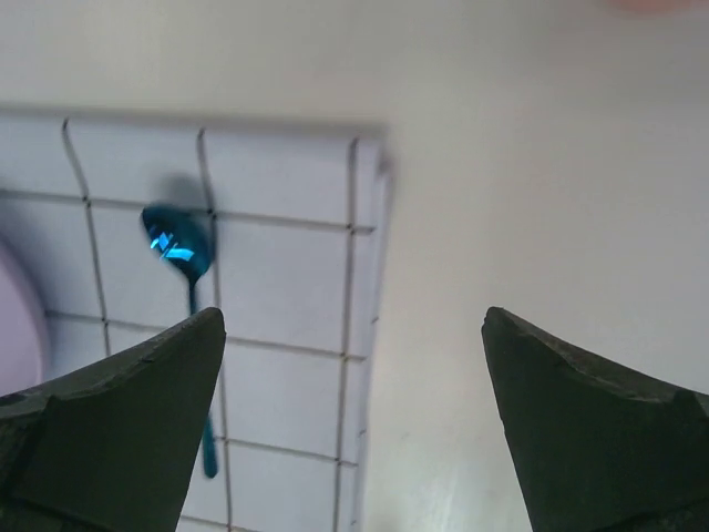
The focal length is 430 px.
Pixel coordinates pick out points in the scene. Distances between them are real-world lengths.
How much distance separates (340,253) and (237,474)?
0.627 feet

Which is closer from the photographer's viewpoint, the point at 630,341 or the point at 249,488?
the point at 630,341

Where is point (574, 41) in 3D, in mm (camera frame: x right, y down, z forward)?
(100, -104, 198)

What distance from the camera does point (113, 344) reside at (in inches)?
11.62

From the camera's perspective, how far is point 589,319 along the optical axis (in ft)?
0.78

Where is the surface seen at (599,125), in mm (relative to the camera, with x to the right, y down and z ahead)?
(117, -68, 207)

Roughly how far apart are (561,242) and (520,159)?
0.163 ft

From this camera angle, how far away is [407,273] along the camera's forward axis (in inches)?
9.68

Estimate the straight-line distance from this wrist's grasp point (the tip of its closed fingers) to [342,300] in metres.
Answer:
0.11

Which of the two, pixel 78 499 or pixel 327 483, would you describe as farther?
pixel 327 483

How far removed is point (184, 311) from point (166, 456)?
0.615 feet

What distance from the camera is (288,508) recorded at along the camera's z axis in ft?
1.04

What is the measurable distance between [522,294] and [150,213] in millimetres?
209

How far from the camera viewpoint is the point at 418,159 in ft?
0.74

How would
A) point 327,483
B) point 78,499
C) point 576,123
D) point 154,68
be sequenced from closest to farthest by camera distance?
point 78,499 → point 576,123 → point 154,68 → point 327,483

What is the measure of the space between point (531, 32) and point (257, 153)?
148mm

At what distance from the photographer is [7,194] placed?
270 millimetres

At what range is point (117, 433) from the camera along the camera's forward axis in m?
0.08

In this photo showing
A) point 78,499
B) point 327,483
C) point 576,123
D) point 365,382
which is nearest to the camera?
point 78,499

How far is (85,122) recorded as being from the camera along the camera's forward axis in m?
0.25

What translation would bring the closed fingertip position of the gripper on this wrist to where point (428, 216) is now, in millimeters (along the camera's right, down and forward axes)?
(40, -43, 85)

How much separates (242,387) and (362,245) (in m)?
0.13

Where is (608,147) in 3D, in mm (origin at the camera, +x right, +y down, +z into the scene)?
(123, -58, 210)

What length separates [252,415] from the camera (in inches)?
11.64

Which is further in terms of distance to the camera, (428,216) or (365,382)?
(365,382)

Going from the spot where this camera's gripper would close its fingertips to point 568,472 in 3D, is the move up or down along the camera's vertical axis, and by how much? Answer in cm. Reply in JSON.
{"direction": "down", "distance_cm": 2.7}

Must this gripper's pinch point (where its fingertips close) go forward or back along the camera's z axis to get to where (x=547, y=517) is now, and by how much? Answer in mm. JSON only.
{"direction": "back", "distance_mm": 49}
